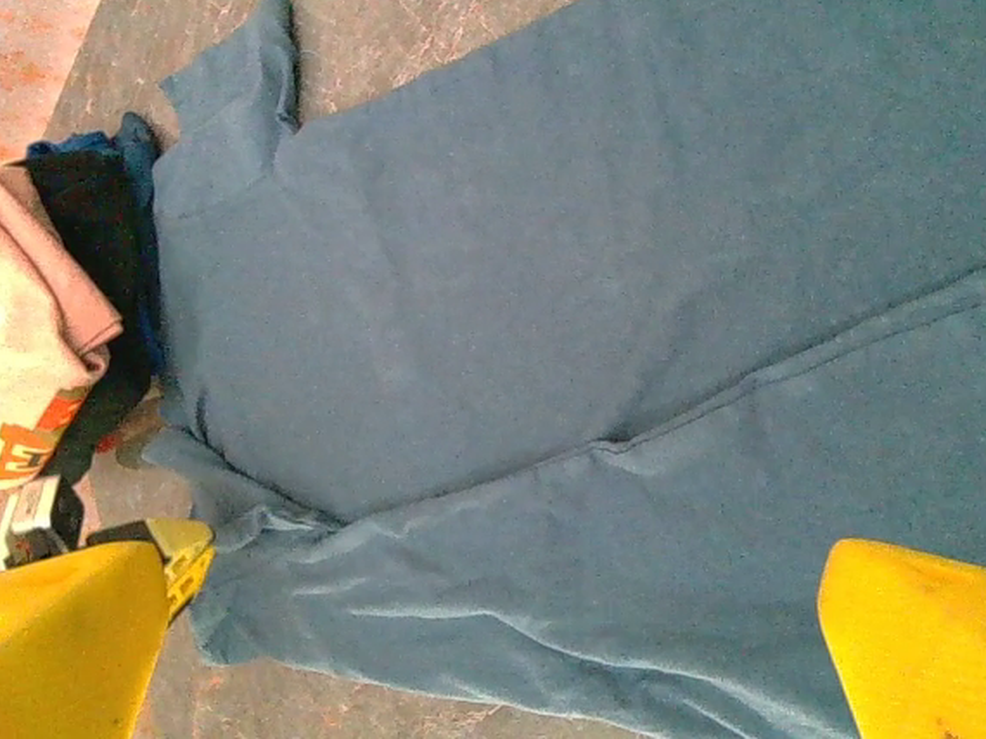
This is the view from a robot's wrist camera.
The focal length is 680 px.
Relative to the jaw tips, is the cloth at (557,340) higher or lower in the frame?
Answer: Higher
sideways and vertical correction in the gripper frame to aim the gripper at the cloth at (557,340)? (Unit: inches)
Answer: right: 1 and down: 3
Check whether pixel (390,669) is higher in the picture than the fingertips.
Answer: No
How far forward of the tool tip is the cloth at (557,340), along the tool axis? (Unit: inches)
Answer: 8
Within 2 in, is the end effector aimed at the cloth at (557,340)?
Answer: No
